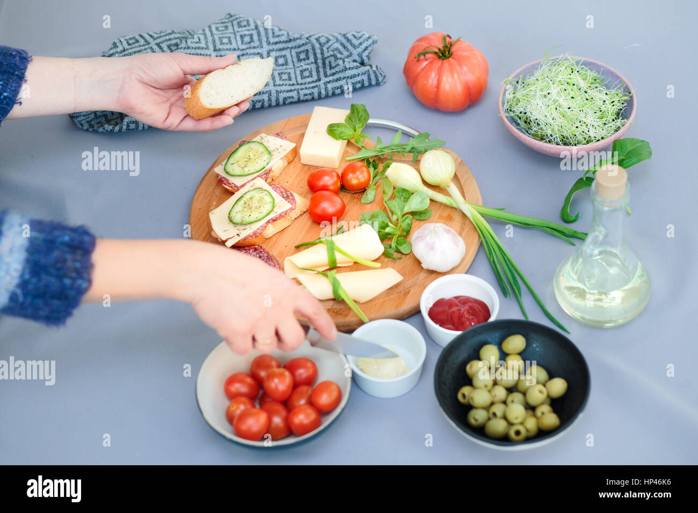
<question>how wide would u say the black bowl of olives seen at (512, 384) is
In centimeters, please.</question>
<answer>Approx. 13.8 cm.</answer>
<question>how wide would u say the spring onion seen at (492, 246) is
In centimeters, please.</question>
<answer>Approx. 2.5 cm.</answer>
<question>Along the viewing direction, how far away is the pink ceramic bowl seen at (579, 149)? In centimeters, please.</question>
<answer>Approx. 97.5 cm.</answer>
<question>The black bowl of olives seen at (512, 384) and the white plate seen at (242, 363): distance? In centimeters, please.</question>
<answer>Approx. 25.2 cm.</answer>
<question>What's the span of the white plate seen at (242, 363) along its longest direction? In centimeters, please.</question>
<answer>Approx. 14.3 cm.</answer>
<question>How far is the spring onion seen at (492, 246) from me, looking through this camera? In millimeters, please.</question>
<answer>Approx. 952 mm.</answer>
